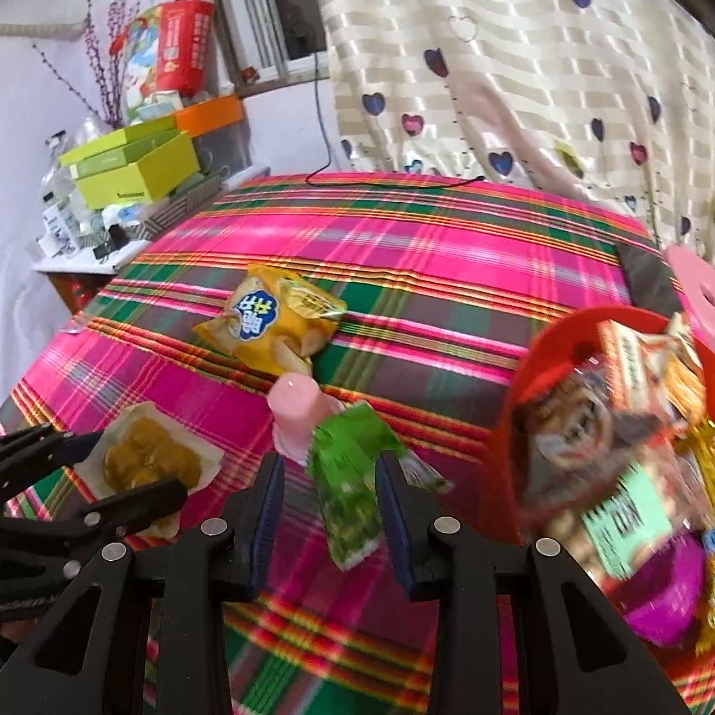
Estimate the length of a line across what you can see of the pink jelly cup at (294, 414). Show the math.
Physical span ≈ 3.0 cm
Edge pixels: (267, 395), (315, 429)
Span in the image = √((315 − 267)² + (429 − 395)²) = 59 px
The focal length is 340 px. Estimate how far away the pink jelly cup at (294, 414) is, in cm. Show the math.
Depth = focal length × physical span / span in the image = 340 × 3.0 / 59 = 17.3 cm
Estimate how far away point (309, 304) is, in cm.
23.9
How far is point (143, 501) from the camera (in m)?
0.123
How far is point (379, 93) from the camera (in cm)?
43.5
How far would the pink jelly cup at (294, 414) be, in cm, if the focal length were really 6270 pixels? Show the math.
Depth = focal length × physical span / span in the image = 6270 × 3.0 / 59 = 318.8 cm
